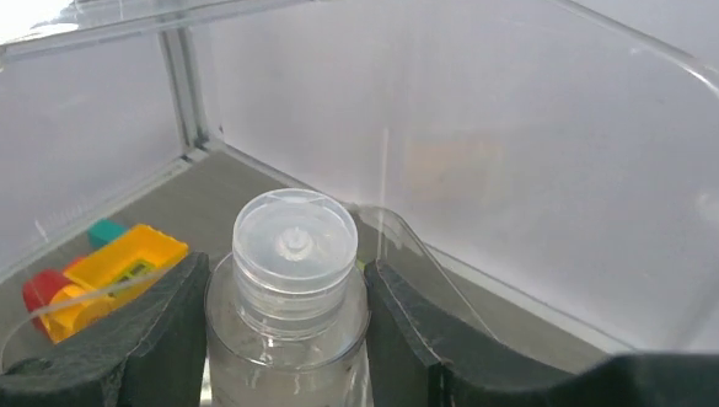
**What depth does the camera see the point at (494, 128) at, in millimeters? No need to be exact. Spell it out.**
four hundred sixty-one millimetres

**Is it the case that the point at (155, 48) is closer to the camera than the point at (498, 304)?**
nope

**How far away from the viewer does the point at (322, 363) sit, in millimeters? No need to be exact. Spell it out.**
one hundred twenty millimetres

**Could you tell me how far apart the point at (322, 363) and the point at (84, 290) really are, in millimeters? No need to be exact. Spell it out.**
three hundred seventy-six millimetres

**Does the camera see the point at (691, 26) from a shorter distance than the point at (84, 290)?**
yep

**Can you measure the point at (498, 304) to the point at (155, 48), in millimeters? No need to be exact. Spell it out.**
four hundred eighty-seven millimetres

**Work out how far the point at (69, 267) is from the camera's viewpoint. Report lengths in millimeters. No need to be exact. Spell it out.**
four hundred ninety-nine millimetres

